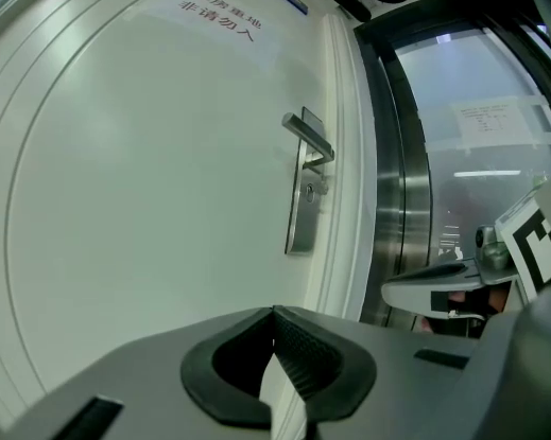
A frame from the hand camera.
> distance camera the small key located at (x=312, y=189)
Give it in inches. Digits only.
12.9
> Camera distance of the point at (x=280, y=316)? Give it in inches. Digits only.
3.6
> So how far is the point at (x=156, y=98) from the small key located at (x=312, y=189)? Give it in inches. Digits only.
12.2
